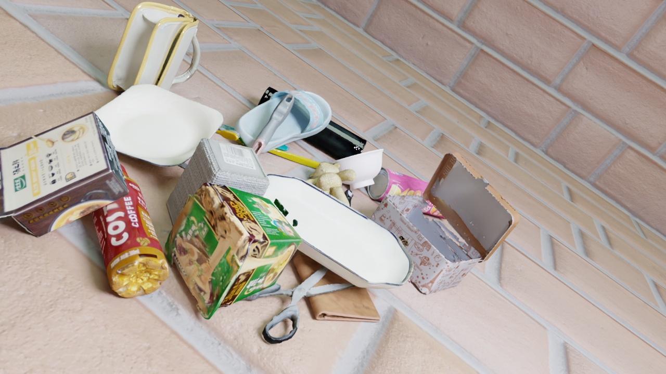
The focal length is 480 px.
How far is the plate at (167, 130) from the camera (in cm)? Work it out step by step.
Opposite edges: (96, 110), (195, 150)
True size across the view ≈ 15.8 cm
Apparent size = √((195 − 96)² + (150 − 110)²) = 107 px
Distance = focal length × true size ÷ apparent size = 480 × 15.8 ÷ 107 = 70.9 cm
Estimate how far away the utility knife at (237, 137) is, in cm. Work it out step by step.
Opposite edges: (218, 128), (285, 151)
True size across the view ≈ 13.5 cm
Apparent size = √((285 − 218)² + (151 − 128)²) = 71 px
Distance = focal length × true size ÷ apparent size = 480 × 13.5 ÷ 71 = 91.3 cm
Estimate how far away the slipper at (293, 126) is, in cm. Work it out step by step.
Opposite edges: (238, 134), (327, 102)
True size across the view ≈ 18.2 cm
Apparent size = √((327 − 238)² + (134 − 102)²) = 95 px
Distance = focal length × true size ÷ apparent size = 480 × 18.2 ÷ 95 = 92.0 cm
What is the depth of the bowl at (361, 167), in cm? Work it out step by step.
Opposite edges: (334, 162), (382, 149)
True size across the view ≈ 10.1 cm
Apparent size = √((382 − 334)² + (162 − 149)²) = 50 px
Distance = focal length × true size ÷ apparent size = 480 × 10.1 ÷ 50 = 97.0 cm
